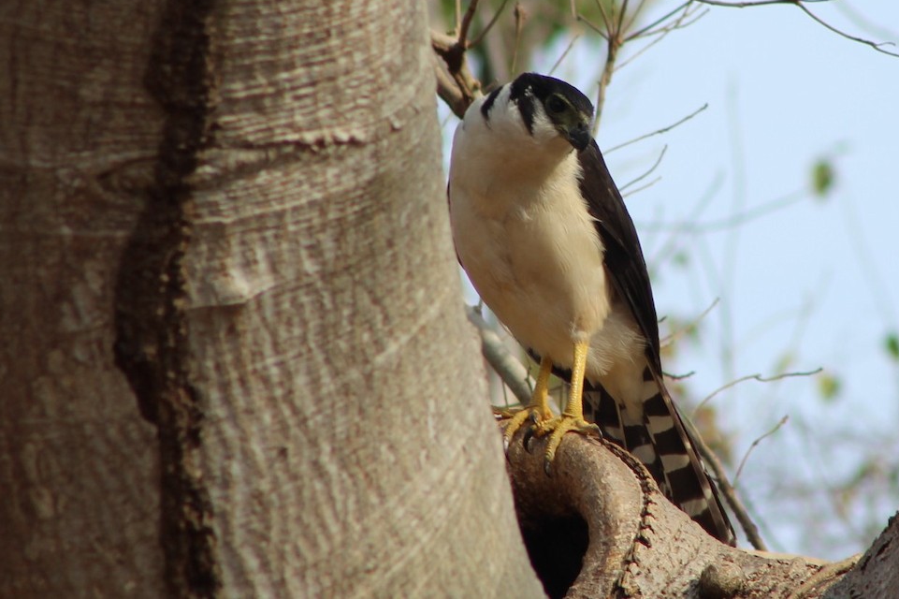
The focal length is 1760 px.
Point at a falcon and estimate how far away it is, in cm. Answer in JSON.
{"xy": [569, 278], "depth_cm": 156.7}
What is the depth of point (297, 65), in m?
0.876
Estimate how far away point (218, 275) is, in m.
0.882
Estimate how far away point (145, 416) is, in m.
0.885
